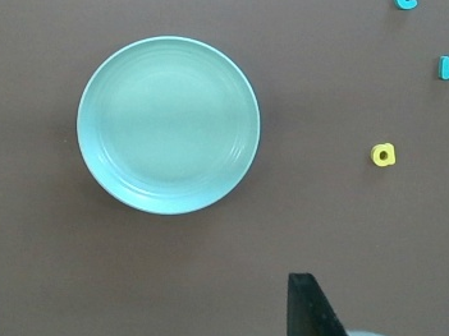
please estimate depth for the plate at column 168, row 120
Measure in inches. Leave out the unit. 21.8
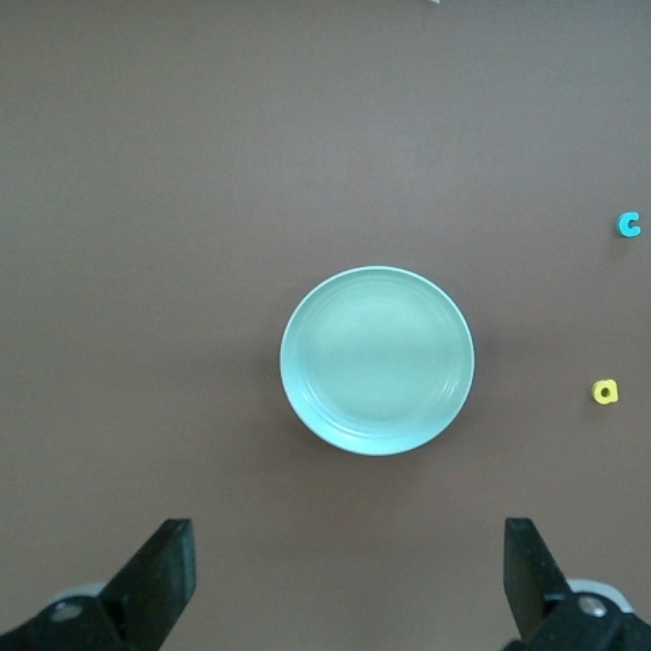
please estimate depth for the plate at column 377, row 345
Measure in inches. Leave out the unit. 21.7
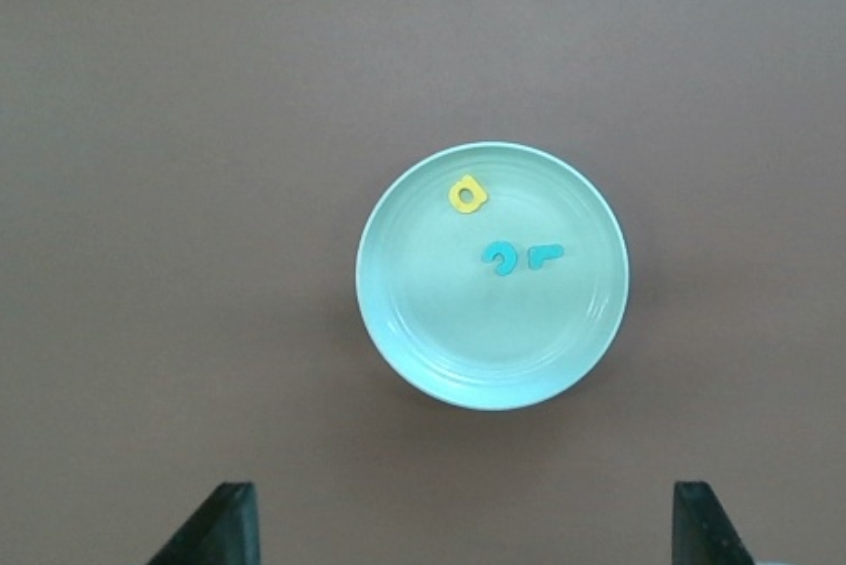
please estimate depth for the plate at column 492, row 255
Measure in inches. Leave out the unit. 20.7
